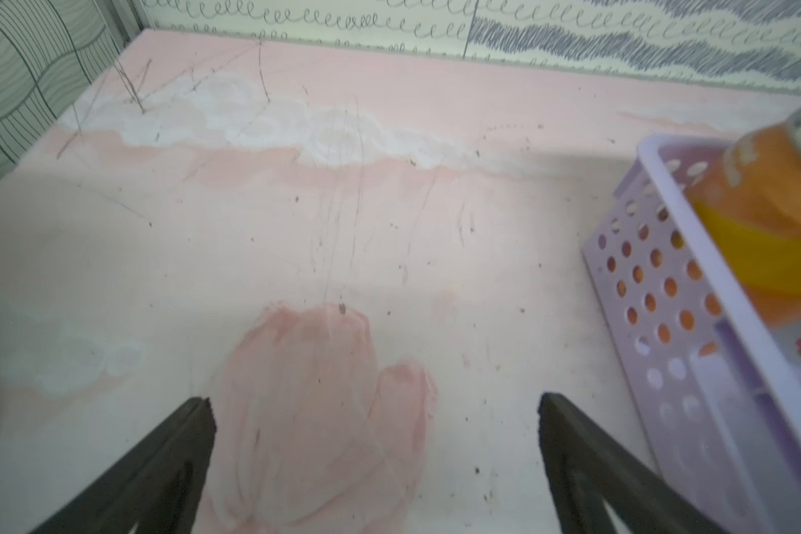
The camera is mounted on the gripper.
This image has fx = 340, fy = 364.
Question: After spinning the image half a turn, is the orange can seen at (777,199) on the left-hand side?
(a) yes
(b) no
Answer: a

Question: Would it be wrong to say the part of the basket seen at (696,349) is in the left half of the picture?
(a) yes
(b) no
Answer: a

